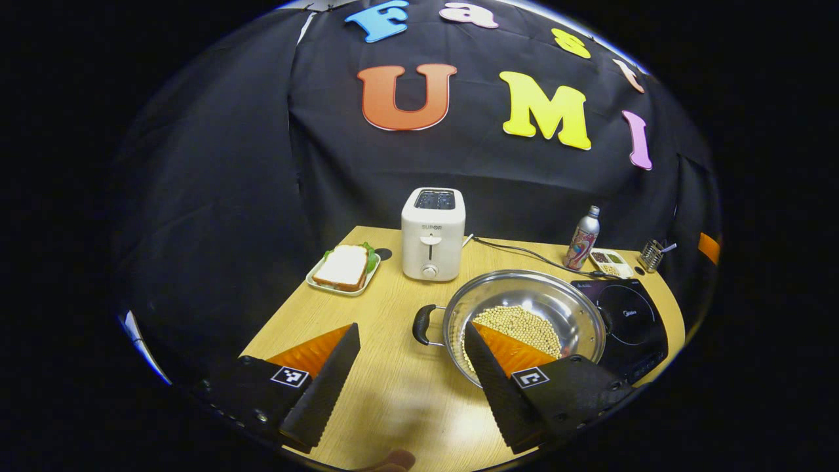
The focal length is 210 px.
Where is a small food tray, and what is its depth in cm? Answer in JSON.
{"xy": [310, 280], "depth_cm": 38.6}
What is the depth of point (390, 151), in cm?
61.7
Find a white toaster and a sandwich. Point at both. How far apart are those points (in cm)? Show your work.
White toaster: pixel (435, 208), depth ≈ 39.6 cm
Sandwich: pixel (351, 259), depth ≈ 42.3 cm
Offset in the image plane ≈ 20.9 cm
Depth offset = 42.3 - 39.6 = 2.7 cm
Straight-line distance = sqrt(offset in the image plane^2 + depth offset^2) = sqrt(20.9^2 + 2.7^2) = 21.1 cm
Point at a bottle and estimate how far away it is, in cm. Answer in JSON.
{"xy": [586, 231], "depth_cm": 39.1}
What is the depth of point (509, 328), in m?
0.30
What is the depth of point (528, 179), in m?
0.61
